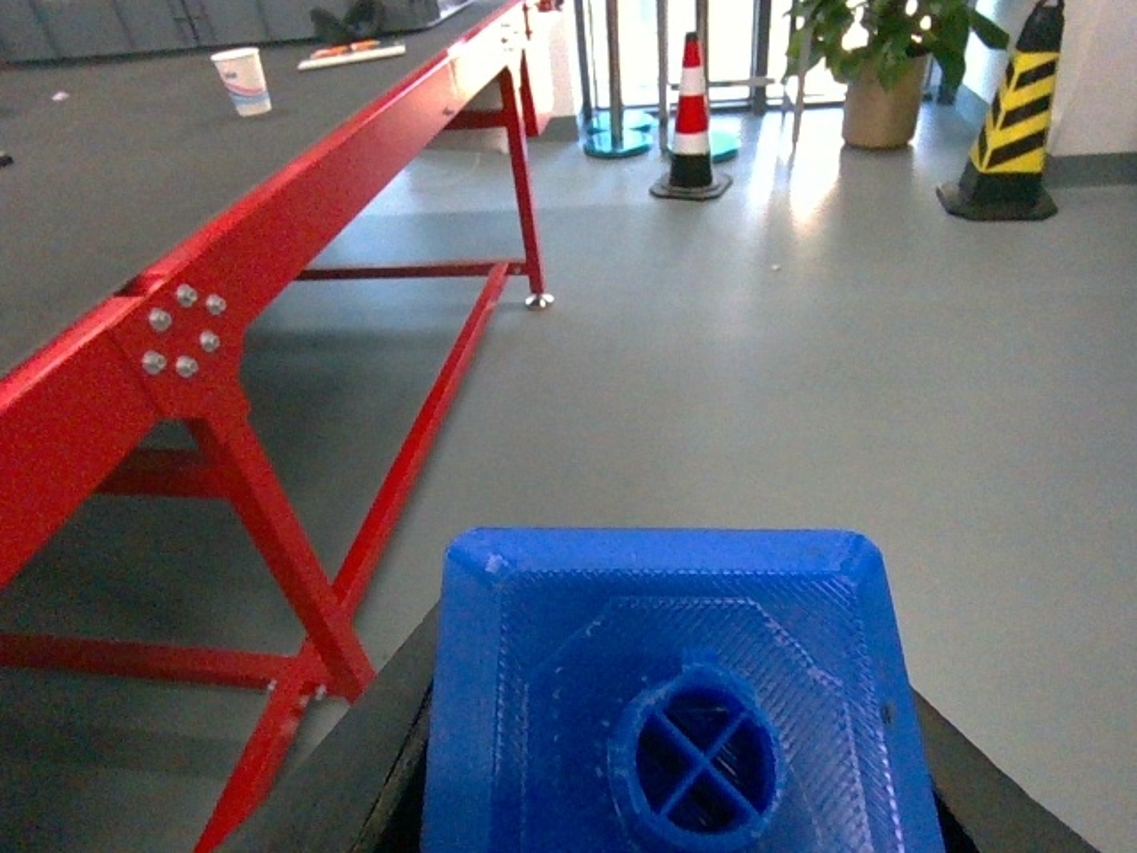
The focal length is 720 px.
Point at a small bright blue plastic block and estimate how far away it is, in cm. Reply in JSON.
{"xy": [652, 692], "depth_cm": 6.1}
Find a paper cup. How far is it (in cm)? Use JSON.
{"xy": [238, 66], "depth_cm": 108.9}
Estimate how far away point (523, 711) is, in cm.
6.3
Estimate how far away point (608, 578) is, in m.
0.07
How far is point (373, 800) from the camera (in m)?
0.06
